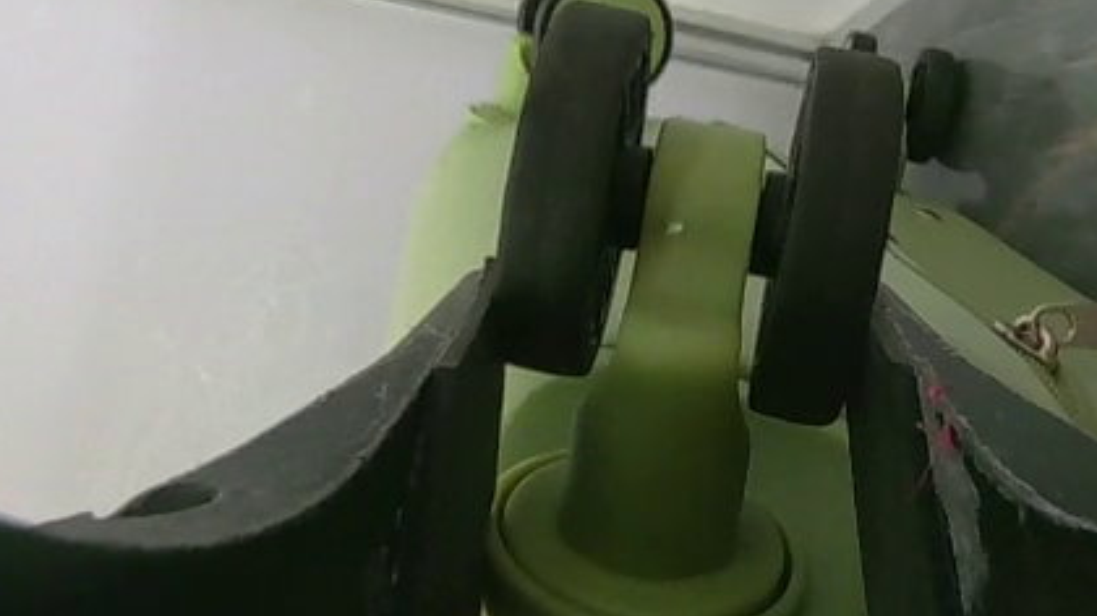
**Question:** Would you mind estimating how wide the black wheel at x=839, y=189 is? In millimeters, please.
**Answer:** Close to 14 mm.

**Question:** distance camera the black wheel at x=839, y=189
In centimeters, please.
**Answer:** The camera is 13.4 cm from the black wheel at x=839, y=189.

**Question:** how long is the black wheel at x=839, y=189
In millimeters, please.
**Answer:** That's around 51 mm.

